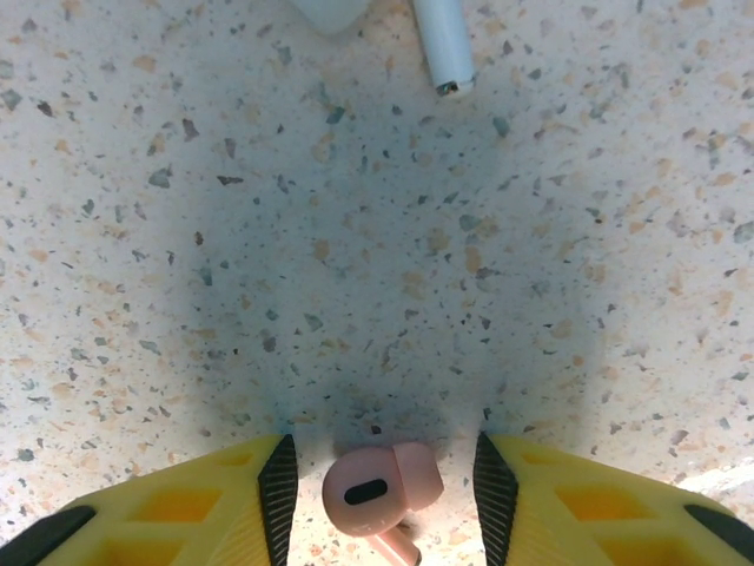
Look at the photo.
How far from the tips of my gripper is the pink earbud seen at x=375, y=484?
0.4 in, roughly.
